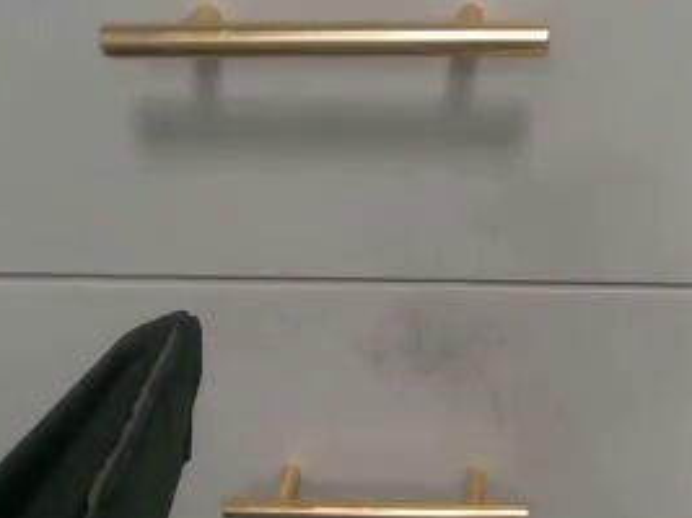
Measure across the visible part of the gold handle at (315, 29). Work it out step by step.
Actual size ~ 14.1 cm
Endpoints: (99, 29), (548, 29)
Apparent size = 548 - 99 = 449 px
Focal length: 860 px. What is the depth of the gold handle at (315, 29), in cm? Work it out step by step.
Depth = focal length * actual size / apparent size = 860 * 14.1 / 449 = 27.0 cm
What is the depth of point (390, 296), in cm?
35.8
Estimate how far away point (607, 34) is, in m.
0.288
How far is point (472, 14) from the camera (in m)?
0.285
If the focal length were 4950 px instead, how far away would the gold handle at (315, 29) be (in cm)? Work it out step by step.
Depth = focal length * actual size / apparent size = 4950 * 14.1 / 449 = 155.4 cm
